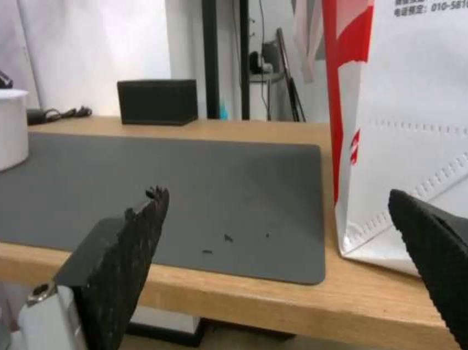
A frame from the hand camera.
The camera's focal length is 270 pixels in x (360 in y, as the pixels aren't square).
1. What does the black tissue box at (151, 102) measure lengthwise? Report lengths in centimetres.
22.6 cm
